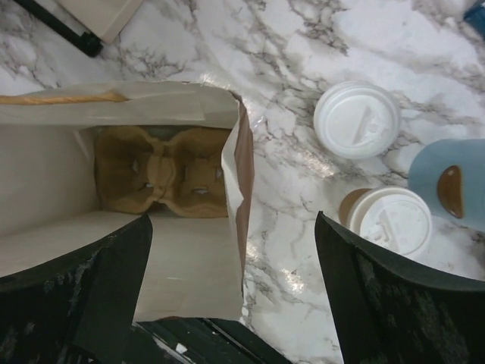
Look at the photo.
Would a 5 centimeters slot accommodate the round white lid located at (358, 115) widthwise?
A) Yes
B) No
B) No
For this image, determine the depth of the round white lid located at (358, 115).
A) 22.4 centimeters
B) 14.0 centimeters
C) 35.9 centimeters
C) 35.9 centimeters
